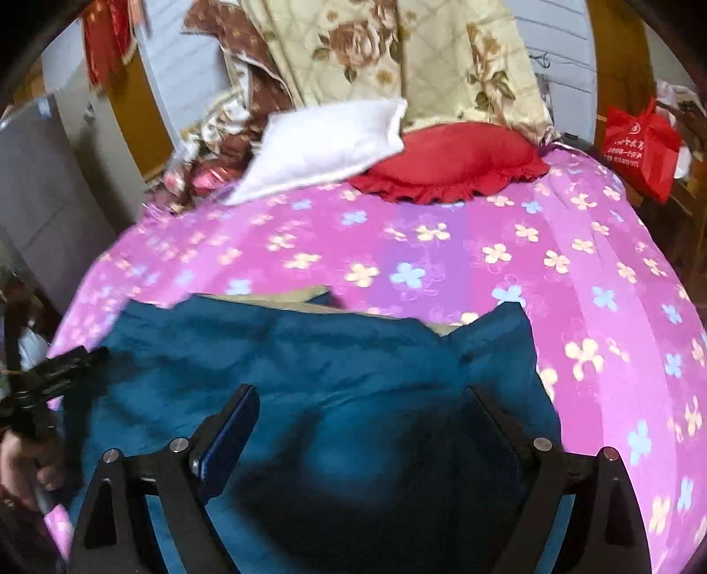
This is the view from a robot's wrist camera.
1. From the camera's point of view, is the bedspread at pixel (x=464, y=247) more than 47 centimetres away?
no
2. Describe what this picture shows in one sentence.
A dark teal piece of fabric lies on a bed with a pink floral cover, with white and red pillows behind it and black grippers in the foreground.
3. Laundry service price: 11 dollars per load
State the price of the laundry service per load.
11 dollars
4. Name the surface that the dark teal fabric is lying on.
A bed with a floral cover
5. distance camera the surface at (x=282, y=141)
~57.8 centimetres
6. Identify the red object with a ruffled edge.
A pillow
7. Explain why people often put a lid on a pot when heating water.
A lid traps heat, so the water boils faster.
